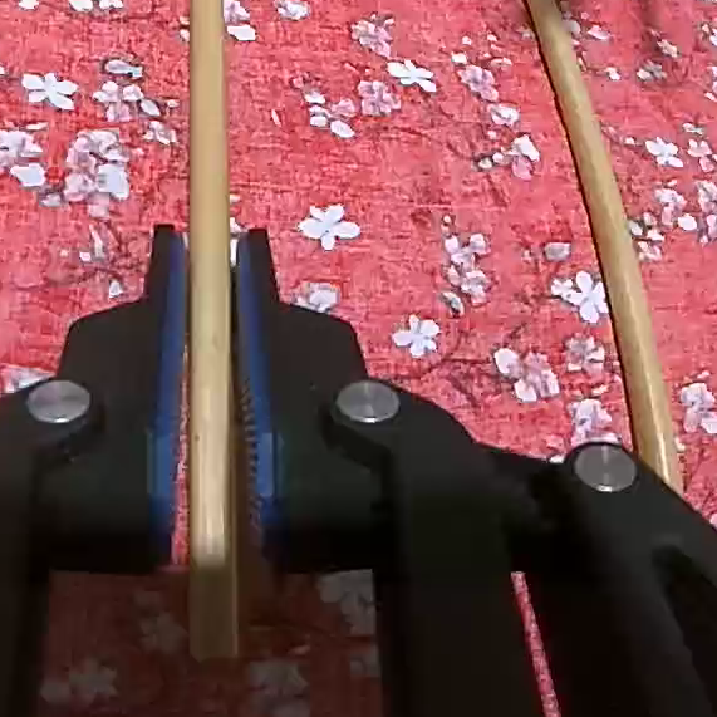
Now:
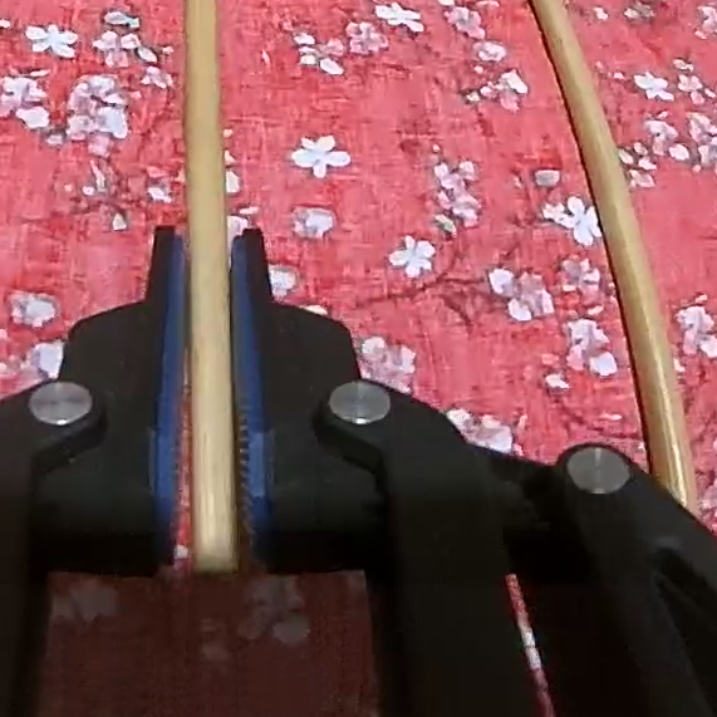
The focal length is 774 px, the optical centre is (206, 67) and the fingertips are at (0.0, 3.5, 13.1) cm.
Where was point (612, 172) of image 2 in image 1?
[621, 242]
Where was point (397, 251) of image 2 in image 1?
[401, 331]
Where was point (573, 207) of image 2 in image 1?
[581, 283]
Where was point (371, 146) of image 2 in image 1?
[382, 216]
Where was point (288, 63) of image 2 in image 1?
[298, 123]
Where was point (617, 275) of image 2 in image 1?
[622, 351]
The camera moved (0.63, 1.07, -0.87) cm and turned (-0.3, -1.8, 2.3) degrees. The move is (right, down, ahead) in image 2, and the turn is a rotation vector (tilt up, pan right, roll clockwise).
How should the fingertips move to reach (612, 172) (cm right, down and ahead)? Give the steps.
In image 1: (621, 242)
Lens distortion: too large to triangulate
Depth by eye ≈ 14.7 cm
Right of the camera ≈ 8.6 cm
Down from the camera ≈ 2.2 cm
From the fingertips = (right, down, depth) − fingertips = (8.6, 2.2, 14.7) − (0.0, 3.5, 13.1) = (8.6, -1.3, 1.6) cm
Is that point where the fingertips would close? no
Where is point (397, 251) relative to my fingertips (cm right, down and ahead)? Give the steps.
In image 1: (401, 331)
Lens distortion: too large to triangulate
Depth by eye ≈ 13.7 cm
Right of the camera ≈ 3.5 cm
Down from the camera ≈ 3.4 cm
From the fingertips = (right, down, depth) − fingertips = (3.5, 3.4, 13.7) − (0.0, 3.5, 13.1) = (3.5, -0.1, 0.6) cm
Is that point where the fingertips would close? maybe
